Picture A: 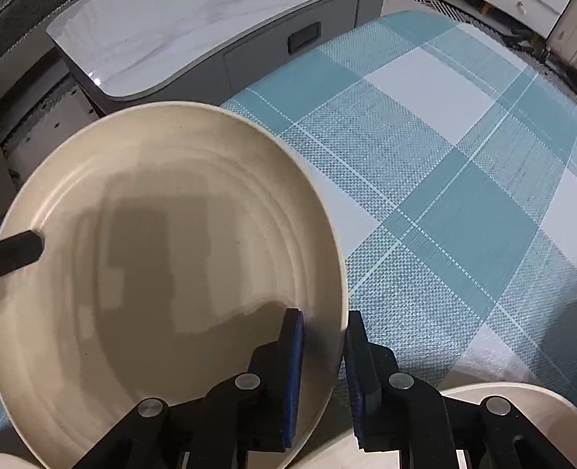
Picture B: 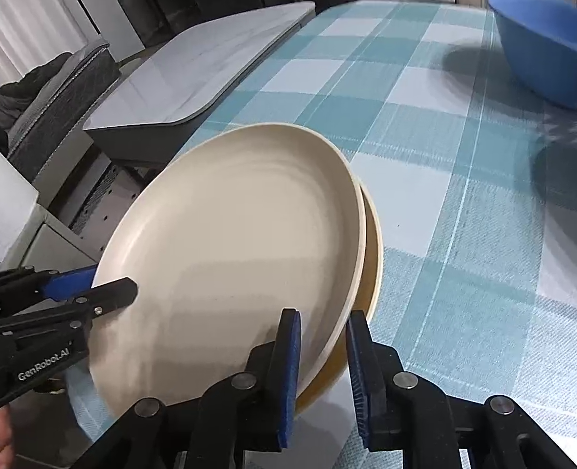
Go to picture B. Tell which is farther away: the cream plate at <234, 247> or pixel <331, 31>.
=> pixel <331, 31>
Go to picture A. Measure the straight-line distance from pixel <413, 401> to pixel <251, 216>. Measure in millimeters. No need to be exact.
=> 99 millimetres
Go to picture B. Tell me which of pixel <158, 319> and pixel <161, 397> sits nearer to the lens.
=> pixel <161, 397>
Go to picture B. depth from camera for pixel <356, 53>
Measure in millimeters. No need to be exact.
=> 325 millimetres
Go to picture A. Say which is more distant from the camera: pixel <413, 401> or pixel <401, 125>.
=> pixel <401, 125>
